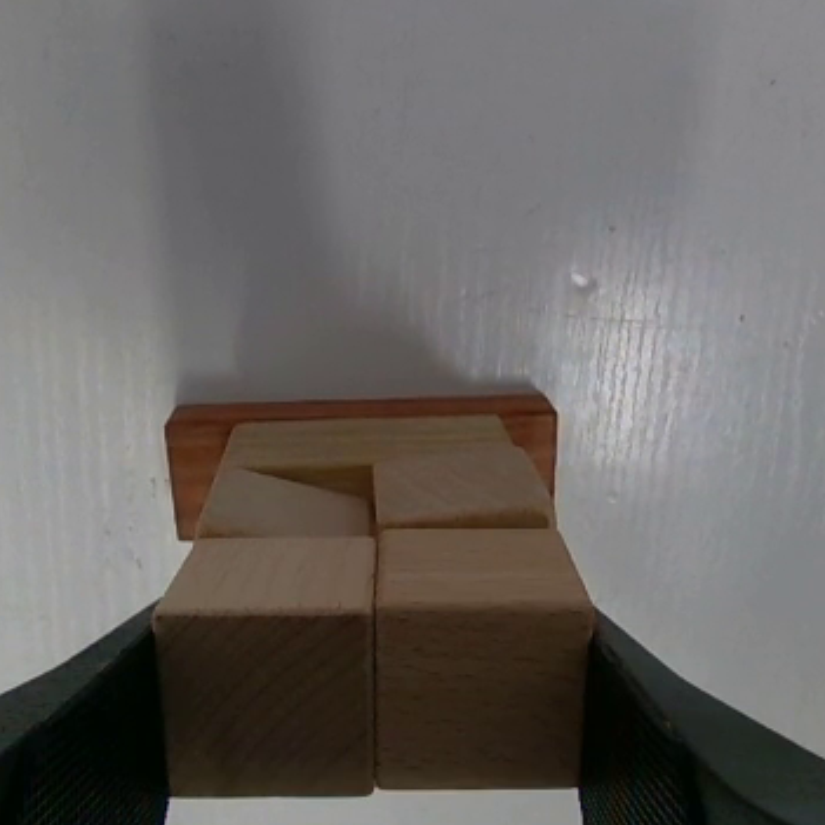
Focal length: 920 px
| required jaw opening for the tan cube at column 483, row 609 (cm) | 2.9 |
